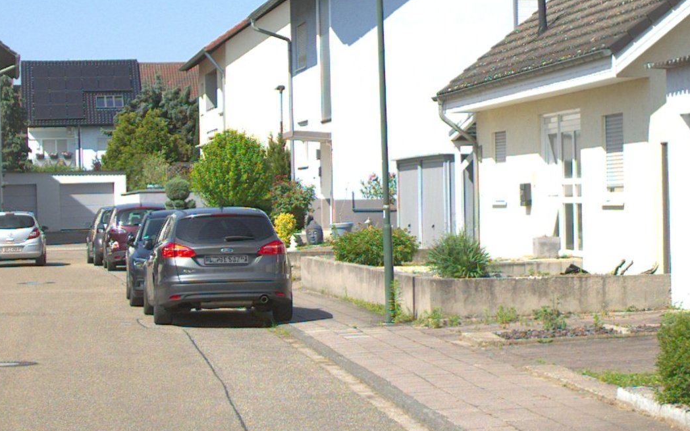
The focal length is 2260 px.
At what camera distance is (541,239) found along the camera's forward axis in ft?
123

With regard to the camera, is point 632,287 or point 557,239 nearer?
point 632,287

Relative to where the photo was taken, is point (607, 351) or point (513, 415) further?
point (607, 351)

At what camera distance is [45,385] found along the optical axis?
61.1 ft

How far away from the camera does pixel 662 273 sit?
27857 millimetres

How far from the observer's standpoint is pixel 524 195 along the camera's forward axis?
128 ft

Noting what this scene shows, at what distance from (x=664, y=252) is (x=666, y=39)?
287 cm

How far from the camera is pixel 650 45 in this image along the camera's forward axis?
29.1 meters

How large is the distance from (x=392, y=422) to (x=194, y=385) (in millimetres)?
3389

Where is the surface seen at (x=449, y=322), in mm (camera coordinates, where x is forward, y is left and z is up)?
(26063, -1200, -1225)

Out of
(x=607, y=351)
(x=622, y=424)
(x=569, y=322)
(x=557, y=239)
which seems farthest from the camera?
(x=557, y=239)

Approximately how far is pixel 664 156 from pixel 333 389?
12.3 metres

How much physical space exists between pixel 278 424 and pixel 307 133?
5354 centimetres

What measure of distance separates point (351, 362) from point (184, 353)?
2.24 metres

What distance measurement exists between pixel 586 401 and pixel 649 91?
1457cm

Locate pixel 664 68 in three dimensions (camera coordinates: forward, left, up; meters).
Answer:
(29.48, -4.15, 1.90)

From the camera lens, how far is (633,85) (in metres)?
31.4

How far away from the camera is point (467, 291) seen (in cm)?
2655

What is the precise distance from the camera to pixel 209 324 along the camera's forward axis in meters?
28.2

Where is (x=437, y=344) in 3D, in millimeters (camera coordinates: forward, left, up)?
(23195, -951, -1314)

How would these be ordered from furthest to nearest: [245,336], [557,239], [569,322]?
[557,239]
[245,336]
[569,322]

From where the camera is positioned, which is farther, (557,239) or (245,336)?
(557,239)

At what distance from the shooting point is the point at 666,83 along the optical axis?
29671 mm
